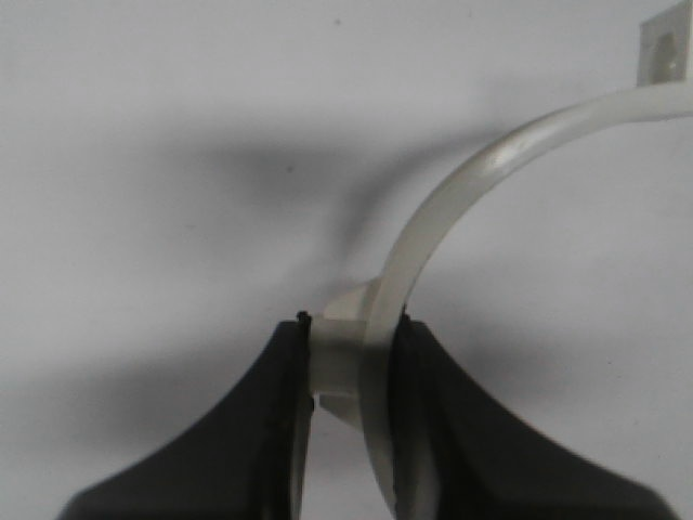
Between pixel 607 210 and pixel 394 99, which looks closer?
pixel 394 99

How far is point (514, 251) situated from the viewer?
0.183m

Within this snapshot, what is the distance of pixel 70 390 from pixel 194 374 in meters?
0.034

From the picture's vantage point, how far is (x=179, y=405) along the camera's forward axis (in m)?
0.160

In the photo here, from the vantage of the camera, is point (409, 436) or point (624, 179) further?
point (624, 179)

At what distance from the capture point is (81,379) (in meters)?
0.154

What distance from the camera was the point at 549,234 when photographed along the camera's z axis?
187mm

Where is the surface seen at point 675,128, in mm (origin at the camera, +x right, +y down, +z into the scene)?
(121, -40, 198)

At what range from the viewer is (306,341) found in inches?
4.58

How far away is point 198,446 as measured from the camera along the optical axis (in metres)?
0.072

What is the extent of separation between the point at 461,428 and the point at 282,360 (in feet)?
0.124

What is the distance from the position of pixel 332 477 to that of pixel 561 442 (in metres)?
0.083

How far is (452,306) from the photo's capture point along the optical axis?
178 mm

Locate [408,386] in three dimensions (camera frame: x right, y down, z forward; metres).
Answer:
(0.012, 0.028, 0.100)

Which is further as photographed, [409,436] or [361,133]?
[361,133]

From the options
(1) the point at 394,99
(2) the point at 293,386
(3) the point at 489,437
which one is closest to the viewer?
(3) the point at 489,437

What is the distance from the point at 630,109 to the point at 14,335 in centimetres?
16.5

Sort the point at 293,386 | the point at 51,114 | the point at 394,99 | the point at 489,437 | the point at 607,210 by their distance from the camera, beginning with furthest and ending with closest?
the point at 607,210
the point at 394,99
the point at 51,114
the point at 293,386
the point at 489,437

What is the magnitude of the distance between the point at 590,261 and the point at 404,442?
12.1cm

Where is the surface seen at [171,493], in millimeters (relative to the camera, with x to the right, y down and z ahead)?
(-19, 28, 59)

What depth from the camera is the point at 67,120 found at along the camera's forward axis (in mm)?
150

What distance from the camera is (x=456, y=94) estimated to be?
177 mm

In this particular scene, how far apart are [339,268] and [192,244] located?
1.81 inches
